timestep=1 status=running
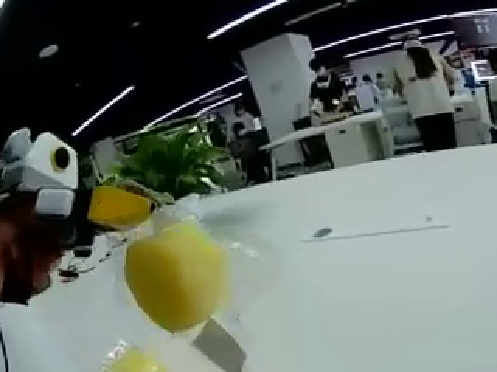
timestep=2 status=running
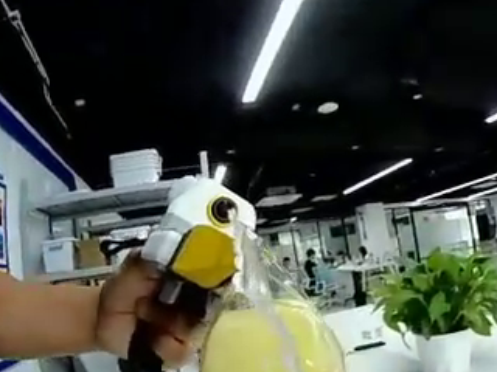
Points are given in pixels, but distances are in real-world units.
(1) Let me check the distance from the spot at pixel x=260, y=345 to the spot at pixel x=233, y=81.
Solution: Roughly 312.2 cm.
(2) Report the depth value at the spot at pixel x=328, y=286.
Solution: It's roughly 537.0 cm from the lens.
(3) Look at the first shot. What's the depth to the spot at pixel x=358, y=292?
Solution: Maybe 39.8 cm.
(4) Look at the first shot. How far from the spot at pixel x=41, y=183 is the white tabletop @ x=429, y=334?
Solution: Roughly 41.2 cm.
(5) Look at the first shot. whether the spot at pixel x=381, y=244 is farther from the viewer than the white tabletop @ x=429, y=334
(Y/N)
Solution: Y.
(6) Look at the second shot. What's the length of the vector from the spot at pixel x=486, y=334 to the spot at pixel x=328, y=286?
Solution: About 511.3 cm.
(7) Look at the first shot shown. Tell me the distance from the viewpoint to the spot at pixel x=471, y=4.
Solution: The depth is 455.1 cm.
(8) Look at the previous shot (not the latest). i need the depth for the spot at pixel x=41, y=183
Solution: The depth is 26.6 cm.
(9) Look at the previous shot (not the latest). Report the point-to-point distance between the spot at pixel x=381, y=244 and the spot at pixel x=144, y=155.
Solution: Roughly 62.7 cm in a straight line.
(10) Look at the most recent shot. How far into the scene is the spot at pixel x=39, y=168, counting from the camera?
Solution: 260.6 cm or so.
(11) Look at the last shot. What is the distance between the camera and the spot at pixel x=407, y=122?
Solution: Depth: 400.6 cm.
